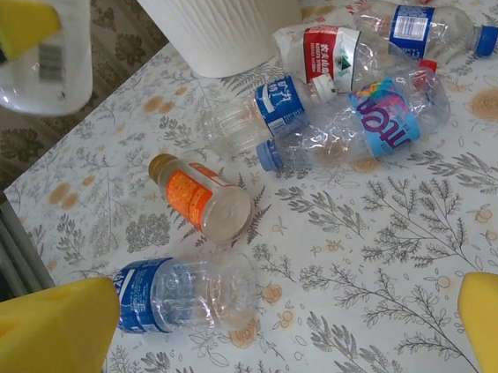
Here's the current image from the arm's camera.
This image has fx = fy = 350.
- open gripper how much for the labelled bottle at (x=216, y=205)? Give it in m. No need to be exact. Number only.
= 0.05
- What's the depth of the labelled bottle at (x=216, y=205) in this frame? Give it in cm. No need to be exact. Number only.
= 32
